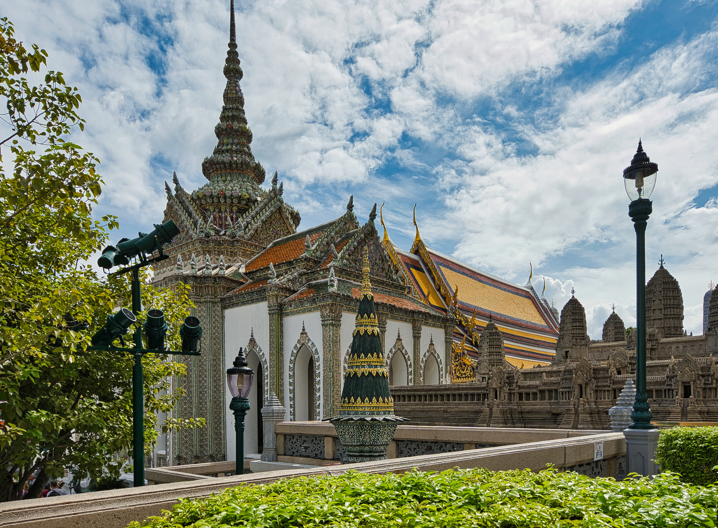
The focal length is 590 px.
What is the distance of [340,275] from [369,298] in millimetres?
14423

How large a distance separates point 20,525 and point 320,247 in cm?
1976

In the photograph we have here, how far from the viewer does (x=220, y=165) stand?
2909 cm

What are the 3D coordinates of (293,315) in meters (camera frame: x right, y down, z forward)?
(-2.41, 1.89, 21.77)

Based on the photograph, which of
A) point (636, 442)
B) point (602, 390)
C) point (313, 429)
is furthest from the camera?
point (602, 390)

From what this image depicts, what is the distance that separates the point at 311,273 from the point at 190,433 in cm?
755

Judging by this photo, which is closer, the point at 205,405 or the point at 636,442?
the point at 636,442

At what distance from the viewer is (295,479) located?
4301 millimetres

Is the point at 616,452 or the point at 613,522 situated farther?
the point at 616,452

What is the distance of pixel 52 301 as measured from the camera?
264 inches

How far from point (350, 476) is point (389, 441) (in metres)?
3.18

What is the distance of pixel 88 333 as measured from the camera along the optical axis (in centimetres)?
914

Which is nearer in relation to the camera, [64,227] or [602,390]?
[64,227]

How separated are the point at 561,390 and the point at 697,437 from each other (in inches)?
426

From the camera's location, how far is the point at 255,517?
10.1ft

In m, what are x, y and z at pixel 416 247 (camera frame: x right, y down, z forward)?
(3.77, -1.07, 38.69)

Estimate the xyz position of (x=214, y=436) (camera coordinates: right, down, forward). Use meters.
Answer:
(-5.47, 6.55, 22.53)

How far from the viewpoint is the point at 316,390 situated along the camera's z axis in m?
20.9

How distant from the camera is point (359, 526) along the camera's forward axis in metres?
3.00

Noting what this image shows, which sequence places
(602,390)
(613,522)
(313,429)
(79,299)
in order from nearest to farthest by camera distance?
1. (613,522)
2. (79,299)
3. (313,429)
4. (602,390)

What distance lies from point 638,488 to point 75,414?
27.3 feet

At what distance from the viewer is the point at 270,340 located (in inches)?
858

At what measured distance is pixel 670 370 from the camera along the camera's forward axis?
17.0 meters
